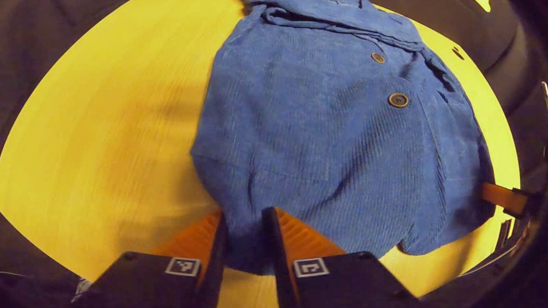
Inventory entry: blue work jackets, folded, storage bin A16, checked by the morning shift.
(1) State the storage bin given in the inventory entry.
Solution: The storage bin is A16.
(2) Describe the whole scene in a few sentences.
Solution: A blue garment with a ribbed, corduroy-like texture and two visible round buttons is spread on a yellow, wood-grained surface. Two dark gripper fingers with orange parts and square black-and-white markers come in from the bottom of the view. Another dark and orange object appears at the right, and the edges of the view are dark and curved.
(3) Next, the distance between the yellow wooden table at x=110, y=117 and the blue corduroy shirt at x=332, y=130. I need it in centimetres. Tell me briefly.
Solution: Close to 24.9cm.
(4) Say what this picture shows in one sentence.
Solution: A blue ribbed garment with round buttons lies on a yellow wooden surface, with a gripper's dark and orange fingers reaching over its lower edge.
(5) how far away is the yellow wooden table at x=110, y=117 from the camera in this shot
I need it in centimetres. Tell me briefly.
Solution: I'd estimate 18.8cm.
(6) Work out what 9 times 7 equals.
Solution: 9 times 7 equals 63.
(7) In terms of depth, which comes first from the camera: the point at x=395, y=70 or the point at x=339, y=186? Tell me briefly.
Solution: The point at x=339, y=186 is the nearer one.
